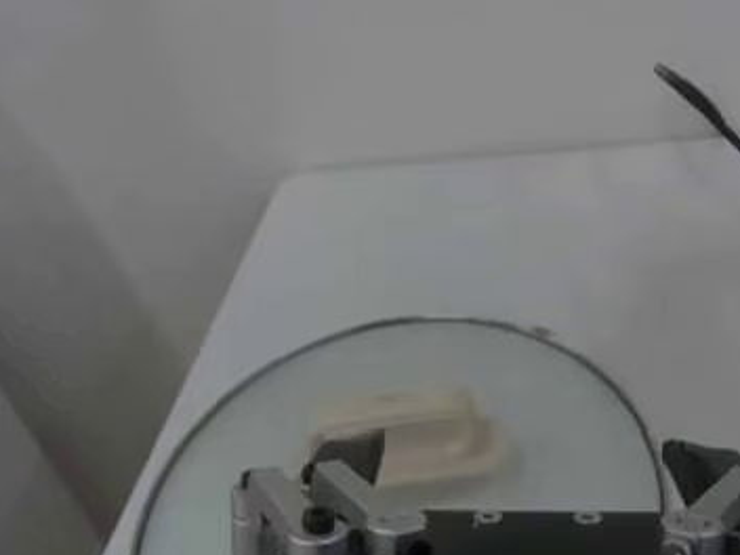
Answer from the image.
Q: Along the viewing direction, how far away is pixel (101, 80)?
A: 68.1 cm
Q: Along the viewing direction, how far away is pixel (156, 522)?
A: 39.1 cm
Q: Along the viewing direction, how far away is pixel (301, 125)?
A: 68.6 cm
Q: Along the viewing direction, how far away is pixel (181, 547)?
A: 37.6 cm
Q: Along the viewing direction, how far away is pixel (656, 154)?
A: 63.7 cm
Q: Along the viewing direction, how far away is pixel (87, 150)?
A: 72.4 cm
